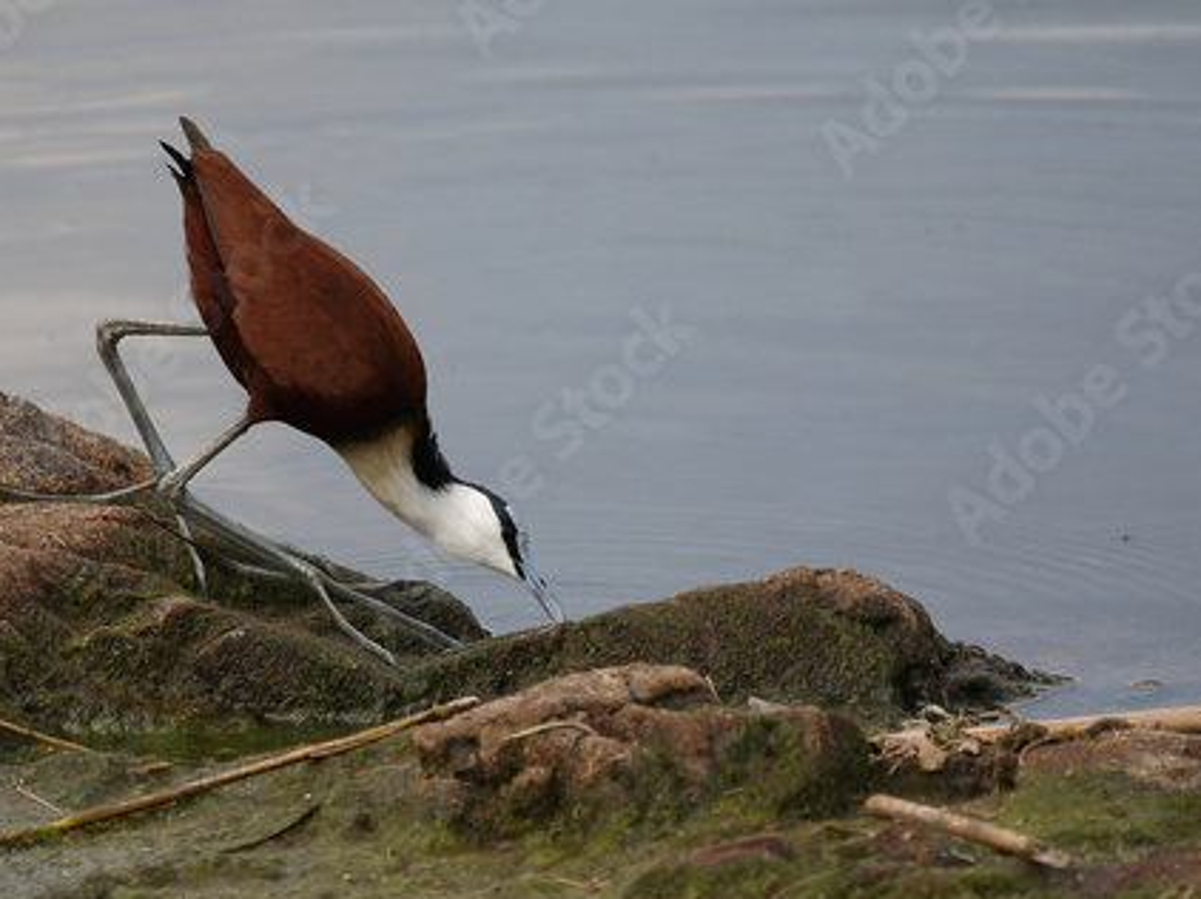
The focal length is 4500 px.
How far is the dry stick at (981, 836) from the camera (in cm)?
723.4
